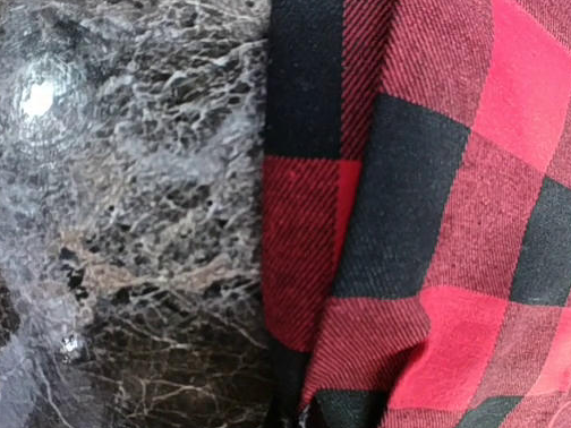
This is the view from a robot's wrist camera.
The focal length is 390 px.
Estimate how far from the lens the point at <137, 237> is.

7.4 centimetres

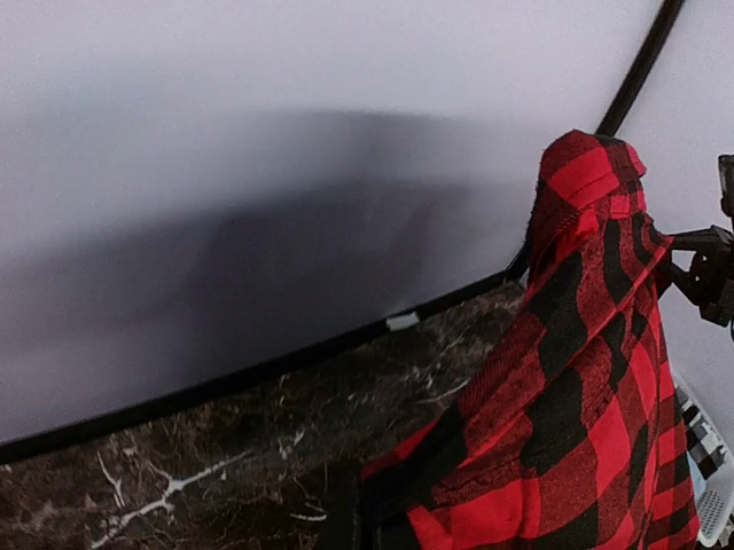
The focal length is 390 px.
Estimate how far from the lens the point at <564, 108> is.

51.6 centimetres

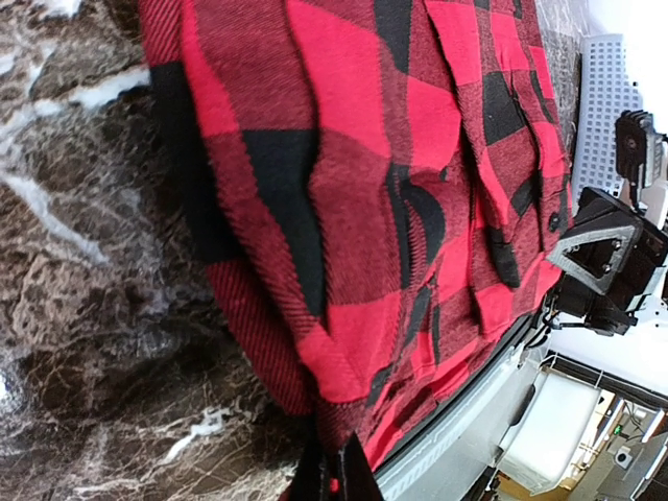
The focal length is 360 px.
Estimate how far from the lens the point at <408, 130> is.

12.0 centimetres

